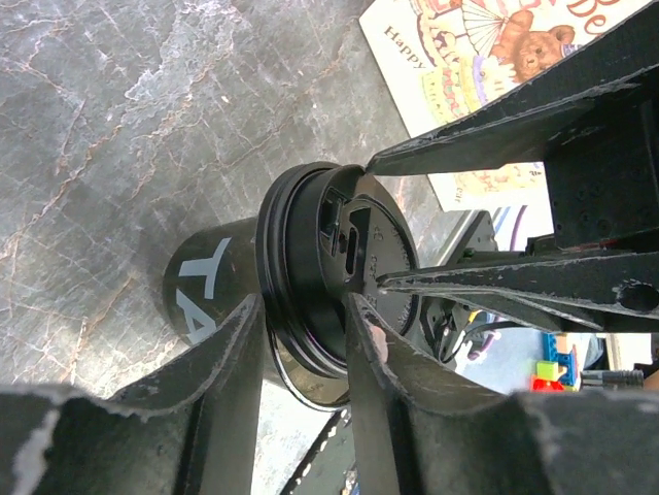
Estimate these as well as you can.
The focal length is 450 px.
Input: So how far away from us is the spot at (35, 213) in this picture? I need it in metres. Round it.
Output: Approx. 0.18 m
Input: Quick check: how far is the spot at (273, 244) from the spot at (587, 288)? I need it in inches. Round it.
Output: Approx. 4 in
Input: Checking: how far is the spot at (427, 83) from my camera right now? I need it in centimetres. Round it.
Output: Approx. 38 cm
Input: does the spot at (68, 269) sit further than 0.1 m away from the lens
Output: Yes
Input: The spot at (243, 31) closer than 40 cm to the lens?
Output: Yes
